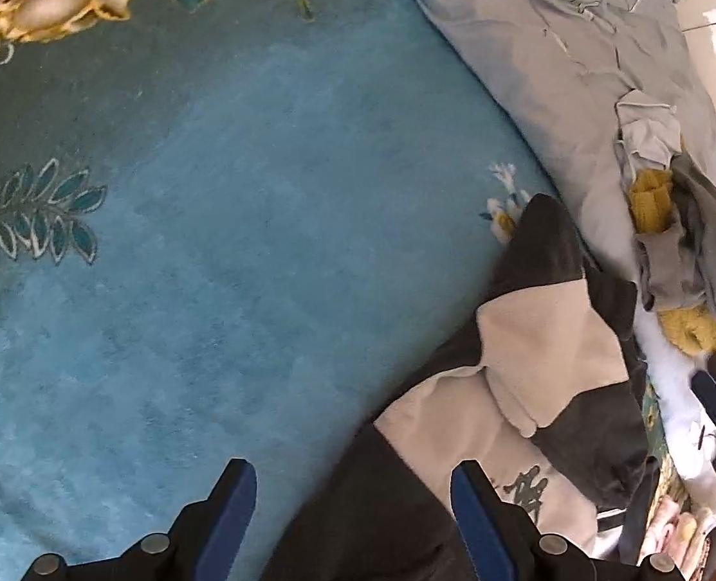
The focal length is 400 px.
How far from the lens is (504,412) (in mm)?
280

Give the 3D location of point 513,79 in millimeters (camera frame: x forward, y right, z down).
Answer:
(317, 145, -206)

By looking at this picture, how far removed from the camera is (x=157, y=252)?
202mm

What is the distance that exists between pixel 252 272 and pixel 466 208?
0.175 m

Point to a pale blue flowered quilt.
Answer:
(549,19)

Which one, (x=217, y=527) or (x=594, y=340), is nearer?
(x=217, y=527)

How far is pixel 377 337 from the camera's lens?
26.3 centimetres

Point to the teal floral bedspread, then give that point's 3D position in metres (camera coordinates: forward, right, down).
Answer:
(189,270), at (0.210, -0.095, -0.014)

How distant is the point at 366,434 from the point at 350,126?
20.8 cm

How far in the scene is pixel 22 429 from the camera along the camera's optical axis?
15.4 cm

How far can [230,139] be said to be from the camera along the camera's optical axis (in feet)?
0.738

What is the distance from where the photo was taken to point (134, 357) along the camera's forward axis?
0.192 meters

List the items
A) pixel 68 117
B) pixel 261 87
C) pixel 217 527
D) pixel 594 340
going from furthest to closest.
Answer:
pixel 594 340, pixel 261 87, pixel 68 117, pixel 217 527

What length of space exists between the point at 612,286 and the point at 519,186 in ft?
0.469

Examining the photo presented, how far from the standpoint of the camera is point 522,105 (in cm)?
32.6

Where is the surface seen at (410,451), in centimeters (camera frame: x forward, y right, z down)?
(24.3, 3.5, 10.5)

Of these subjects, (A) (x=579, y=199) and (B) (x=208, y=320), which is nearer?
(B) (x=208, y=320)

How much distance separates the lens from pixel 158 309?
0.659ft

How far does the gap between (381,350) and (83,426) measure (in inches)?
7.67
